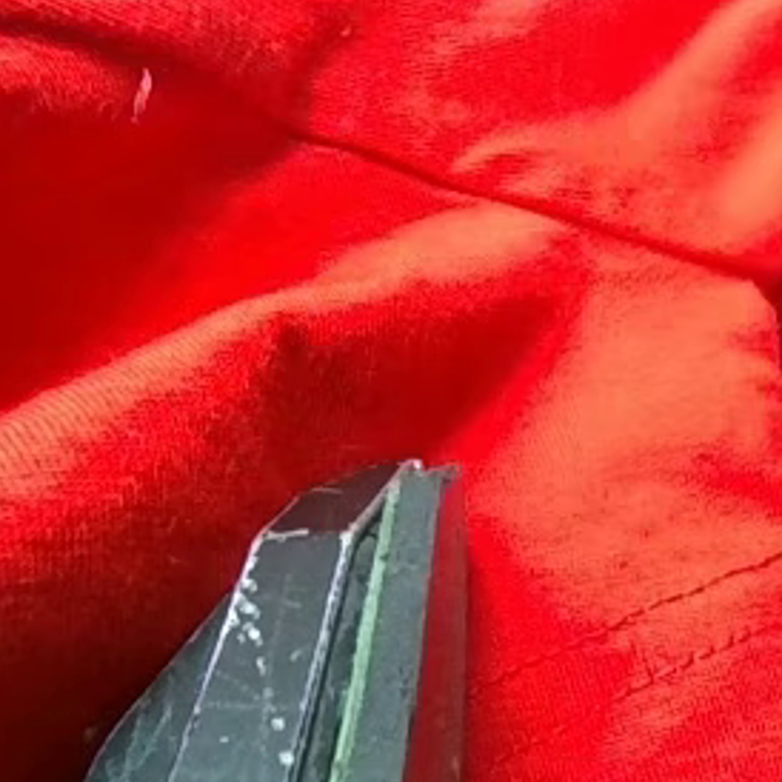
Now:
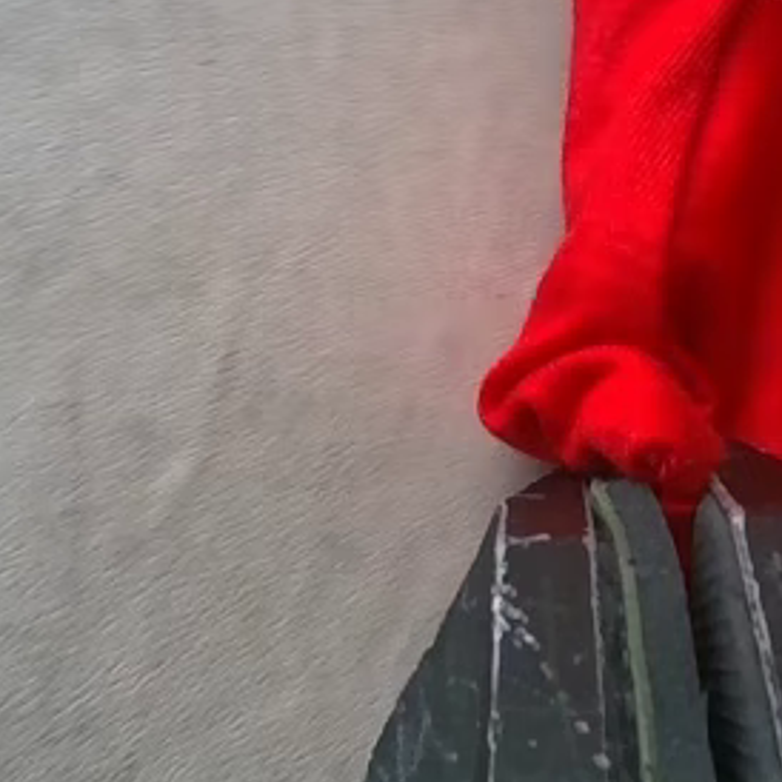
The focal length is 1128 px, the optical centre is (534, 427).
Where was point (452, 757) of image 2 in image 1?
on the gripper
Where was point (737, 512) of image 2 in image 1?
on the gripper
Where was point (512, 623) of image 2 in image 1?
on the gripper
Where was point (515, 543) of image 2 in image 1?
on the gripper
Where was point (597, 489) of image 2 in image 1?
on the gripper
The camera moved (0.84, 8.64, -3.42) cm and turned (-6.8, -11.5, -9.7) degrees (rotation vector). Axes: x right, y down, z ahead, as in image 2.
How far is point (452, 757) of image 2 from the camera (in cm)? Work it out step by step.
In image 1: it moves with the camera, so can't triangulate
Estimated depth ≈ 6.2 cm
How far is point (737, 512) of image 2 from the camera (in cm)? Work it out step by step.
In image 1: it moves with the camera, so can't triangulate
Estimated depth ≈ 7.6 cm
